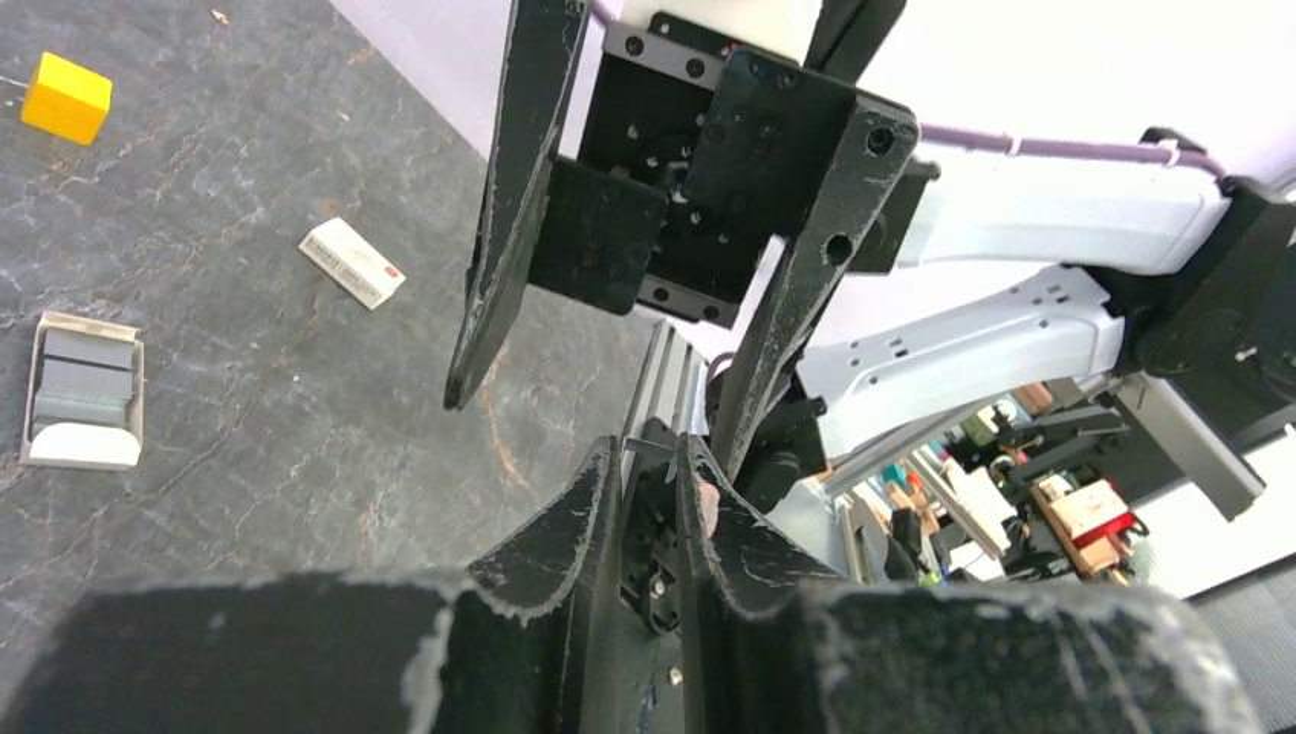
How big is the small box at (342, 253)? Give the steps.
True span ≈ 5.7 cm
Opposite edges: (313, 228), (390, 294)
Span in the image = √((390 - 313)² + (294 - 228)²) = 101 px
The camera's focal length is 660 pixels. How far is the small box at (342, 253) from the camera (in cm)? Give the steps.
Depth = focal length × true span / span in the image = 660 × 5.7 / 101 = 37.2 cm
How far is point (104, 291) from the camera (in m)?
0.283
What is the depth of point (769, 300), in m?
0.197
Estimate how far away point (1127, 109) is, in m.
0.614
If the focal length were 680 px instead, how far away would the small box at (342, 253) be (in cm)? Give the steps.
Depth = focal length × true span / span in the image = 680 × 5.7 / 101 = 38.4 cm
